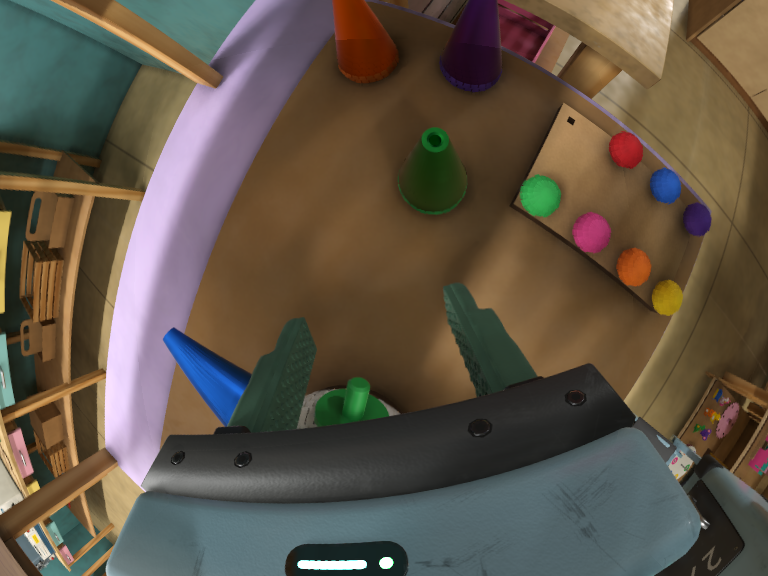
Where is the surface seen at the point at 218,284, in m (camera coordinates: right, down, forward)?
(-0.177, -0.004, 0.309)

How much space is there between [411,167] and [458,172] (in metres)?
0.034

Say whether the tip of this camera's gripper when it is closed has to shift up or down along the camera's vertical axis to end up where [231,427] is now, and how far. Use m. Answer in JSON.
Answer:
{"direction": "down", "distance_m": 0.026}

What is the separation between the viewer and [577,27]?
198mm

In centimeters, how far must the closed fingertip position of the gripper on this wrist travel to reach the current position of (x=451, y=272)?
14.1

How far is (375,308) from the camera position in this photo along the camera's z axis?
0.288 meters

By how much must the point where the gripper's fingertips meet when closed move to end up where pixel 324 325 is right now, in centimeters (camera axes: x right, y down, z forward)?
(-5.3, 2.0, 14.5)

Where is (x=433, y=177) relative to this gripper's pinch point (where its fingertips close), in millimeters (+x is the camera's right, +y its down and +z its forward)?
(35, -86, 41)

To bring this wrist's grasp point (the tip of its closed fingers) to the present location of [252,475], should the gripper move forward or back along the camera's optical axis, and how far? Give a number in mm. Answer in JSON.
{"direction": "back", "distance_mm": 98}

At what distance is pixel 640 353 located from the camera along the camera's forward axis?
10.06 inches

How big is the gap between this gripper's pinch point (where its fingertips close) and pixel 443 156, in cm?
9.8

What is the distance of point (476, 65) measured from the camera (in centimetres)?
21.3

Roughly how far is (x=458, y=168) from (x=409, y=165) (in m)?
0.034

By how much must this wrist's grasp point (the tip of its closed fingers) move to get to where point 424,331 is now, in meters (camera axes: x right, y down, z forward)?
(0.040, 0.024, 0.132)

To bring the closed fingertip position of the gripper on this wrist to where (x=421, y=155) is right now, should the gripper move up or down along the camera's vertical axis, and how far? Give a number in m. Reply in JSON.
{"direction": "up", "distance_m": 0.092}

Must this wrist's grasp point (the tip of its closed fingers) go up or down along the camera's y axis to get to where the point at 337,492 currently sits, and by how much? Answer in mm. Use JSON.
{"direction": "down", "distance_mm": 21}

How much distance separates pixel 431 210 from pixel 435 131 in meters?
0.101

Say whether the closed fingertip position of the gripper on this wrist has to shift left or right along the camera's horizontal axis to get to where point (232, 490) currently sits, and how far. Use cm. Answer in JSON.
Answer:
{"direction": "left", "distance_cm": 2.7}

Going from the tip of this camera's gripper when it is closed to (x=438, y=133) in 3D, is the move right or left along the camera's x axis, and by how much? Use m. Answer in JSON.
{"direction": "right", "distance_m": 0.033}

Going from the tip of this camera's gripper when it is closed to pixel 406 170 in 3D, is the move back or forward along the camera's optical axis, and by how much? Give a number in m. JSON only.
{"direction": "forward", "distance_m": 0.067}
